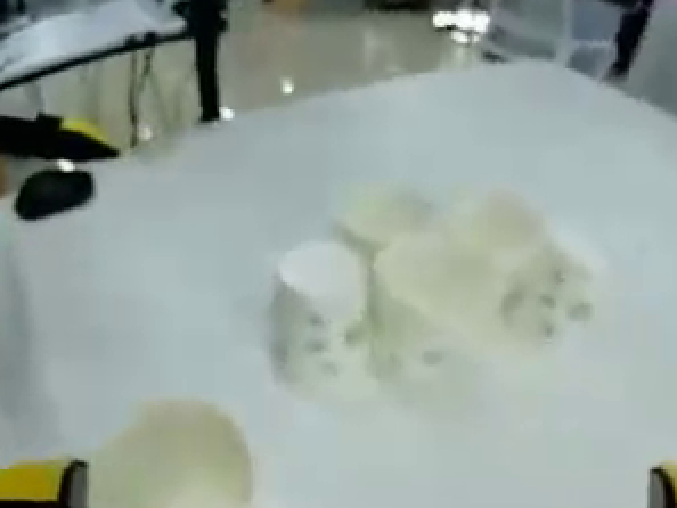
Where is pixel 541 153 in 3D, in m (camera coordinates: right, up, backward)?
(0.273, 0.136, -0.603)

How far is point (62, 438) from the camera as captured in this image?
10.33 inches

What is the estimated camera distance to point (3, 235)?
0.431 meters

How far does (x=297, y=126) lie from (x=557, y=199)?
0.345 m

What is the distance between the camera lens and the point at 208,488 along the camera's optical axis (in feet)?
0.554

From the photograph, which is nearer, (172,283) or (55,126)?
(55,126)

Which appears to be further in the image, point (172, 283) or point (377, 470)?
point (172, 283)

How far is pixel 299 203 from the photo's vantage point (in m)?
0.482

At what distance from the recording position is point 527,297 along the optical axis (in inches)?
12.56

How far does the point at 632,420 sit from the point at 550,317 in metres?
0.099

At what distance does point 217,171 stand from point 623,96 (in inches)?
34.69

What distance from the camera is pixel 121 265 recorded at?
1.310 feet

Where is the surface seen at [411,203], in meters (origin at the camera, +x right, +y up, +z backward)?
(0.051, 0.035, -0.336)

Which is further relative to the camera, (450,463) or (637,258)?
(637,258)

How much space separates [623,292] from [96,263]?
1.583ft

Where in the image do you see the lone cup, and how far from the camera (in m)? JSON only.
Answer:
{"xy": [181, 477], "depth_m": 0.172}

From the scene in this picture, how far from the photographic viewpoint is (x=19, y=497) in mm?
76

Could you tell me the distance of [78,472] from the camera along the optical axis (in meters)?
0.100
